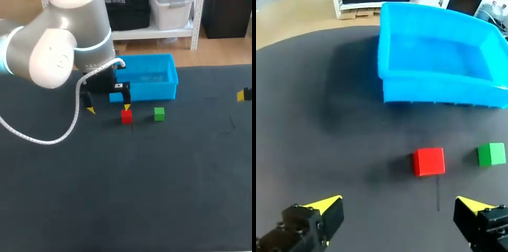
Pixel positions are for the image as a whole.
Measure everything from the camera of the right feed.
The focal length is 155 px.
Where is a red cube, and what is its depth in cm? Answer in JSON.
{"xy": [429, 162], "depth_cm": 16.9}
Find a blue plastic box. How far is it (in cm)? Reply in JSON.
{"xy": [450, 96], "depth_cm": 19.6}
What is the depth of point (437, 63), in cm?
23.1
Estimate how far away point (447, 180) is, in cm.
19.3
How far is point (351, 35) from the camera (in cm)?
24.0
